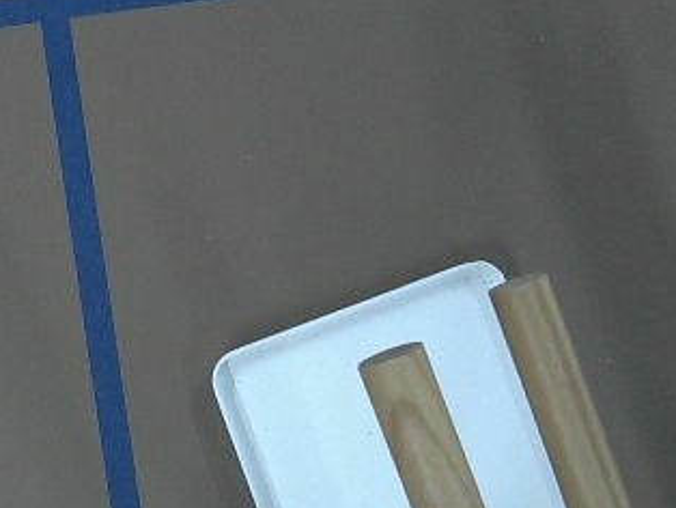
How far away from the viewer does the spot at 259,179 sit, in centimetres? Answer: 34.2 cm
Give the depth of the spot at 597,37 relative to the camera. Measure in centimetres. Answer: 36.5 cm
Tell me the distance between the camera and the spot at 145,330. Measure in centimetres. Answer: 33.4 cm
